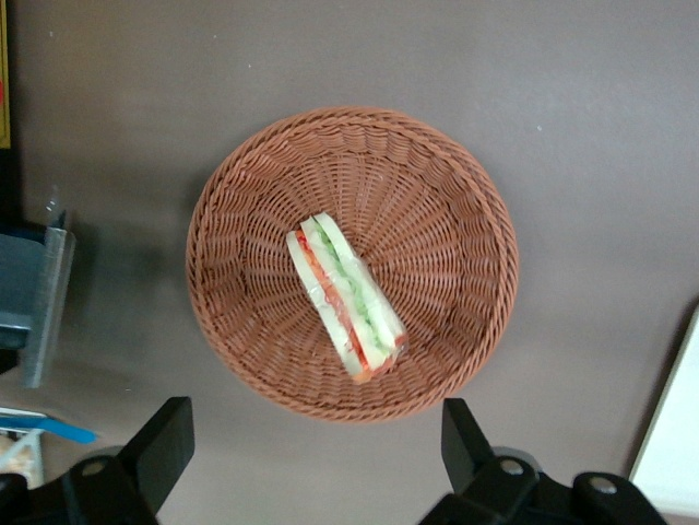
real distance the basket at (458, 197) to the spot at pixel (528, 433) = 28.7 centimetres
real distance the sandwich at (344, 295) to the spot at pixel (534, 286) = 20.5 centimetres
real distance the spot at pixel (130, 299) to the spot at pixel (476, 416) = 40.0 centimetres
